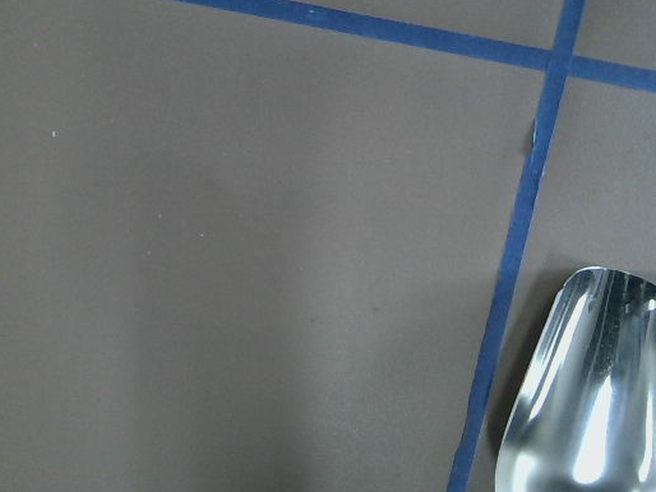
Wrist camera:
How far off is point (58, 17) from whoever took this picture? 29.0 cm
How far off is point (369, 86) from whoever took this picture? 28.8 cm
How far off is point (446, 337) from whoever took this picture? 30.5 cm
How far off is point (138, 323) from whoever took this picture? 31.1 cm
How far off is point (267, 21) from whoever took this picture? 28.6 cm
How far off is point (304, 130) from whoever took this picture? 29.3 cm
